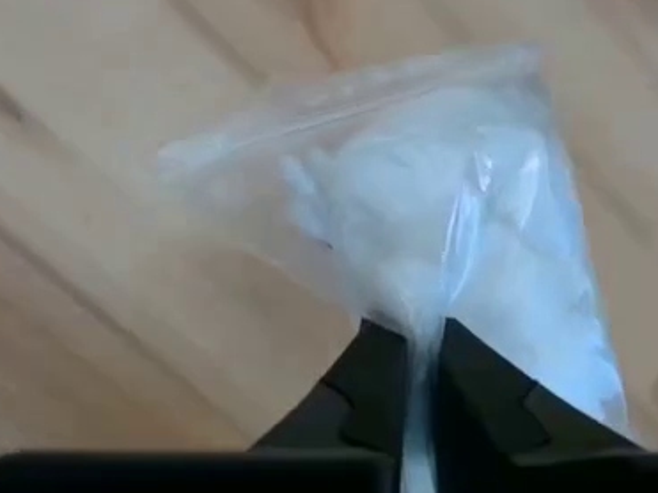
Input: Tell me how far into the scene the spot at pixel (639, 376) sits, measured from the camera.
Output: approximately 20.4 cm
Input: Given 10 cm, is the spot at pixel (353, 437) nearer the camera than that?
Output: yes
Input: What is the direct line distance between the spot at pixel (353, 437) and the spot at pixel (366, 57)?
Output: approximately 15.2 cm
Input: Estimate the true distance between the spot at pixel (101, 126) and the spot at pixel (639, 376).
Output: approximately 19.8 cm
Input: Find the depth of the spot at pixel (447, 45).
Output: approximately 19.9 cm
Input: Which is closer to the camera if you compare the spot at pixel (366, 57) and the spot at pixel (226, 408)?
Output: the spot at pixel (226, 408)
Input: Compare the spot at pixel (101, 126) with the spot at pixel (458, 369): which one is closer to the camera?
Output: the spot at pixel (458, 369)
